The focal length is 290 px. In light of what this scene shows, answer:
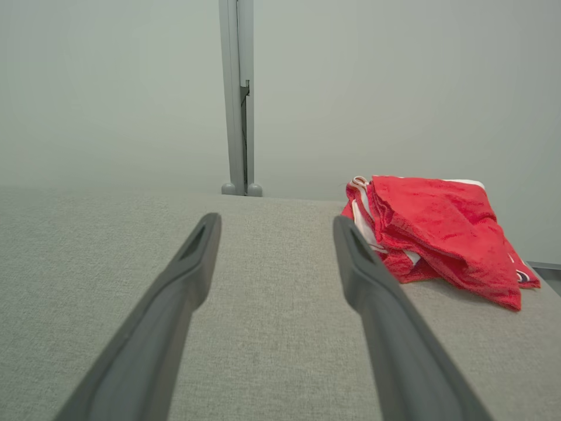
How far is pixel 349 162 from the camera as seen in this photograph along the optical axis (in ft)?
2.317

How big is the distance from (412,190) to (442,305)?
0.136 metres

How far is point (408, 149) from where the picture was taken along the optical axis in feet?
2.224

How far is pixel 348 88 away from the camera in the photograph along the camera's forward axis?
2.029 ft

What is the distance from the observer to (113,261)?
309 mm

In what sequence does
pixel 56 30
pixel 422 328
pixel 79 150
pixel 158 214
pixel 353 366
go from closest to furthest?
1. pixel 422 328
2. pixel 353 366
3. pixel 158 214
4. pixel 56 30
5. pixel 79 150

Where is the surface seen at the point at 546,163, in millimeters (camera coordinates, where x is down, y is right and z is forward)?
(-112, 635, 662)

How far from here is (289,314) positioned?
0.262 metres

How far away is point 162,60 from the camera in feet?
2.016

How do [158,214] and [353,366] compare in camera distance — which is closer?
[353,366]

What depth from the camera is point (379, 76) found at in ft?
1.968

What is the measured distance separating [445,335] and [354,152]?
1.669 feet

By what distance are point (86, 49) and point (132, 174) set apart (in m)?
0.304

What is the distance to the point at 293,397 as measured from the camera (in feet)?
0.673

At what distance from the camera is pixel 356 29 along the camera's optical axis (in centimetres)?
55.9

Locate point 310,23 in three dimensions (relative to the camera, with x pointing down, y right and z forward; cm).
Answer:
(-37.3, 5.8, 56.0)

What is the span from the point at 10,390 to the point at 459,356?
1.144 ft

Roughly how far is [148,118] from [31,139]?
0.348 m

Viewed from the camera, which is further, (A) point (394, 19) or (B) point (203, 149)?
(B) point (203, 149)

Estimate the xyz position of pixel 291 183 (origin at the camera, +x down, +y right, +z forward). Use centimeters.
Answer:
(-7.3, 2.7, 75.1)

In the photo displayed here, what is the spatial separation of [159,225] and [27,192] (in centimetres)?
28.4

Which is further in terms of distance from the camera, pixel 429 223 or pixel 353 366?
pixel 429 223

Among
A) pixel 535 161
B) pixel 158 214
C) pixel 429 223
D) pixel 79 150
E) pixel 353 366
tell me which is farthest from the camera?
pixel 79 150
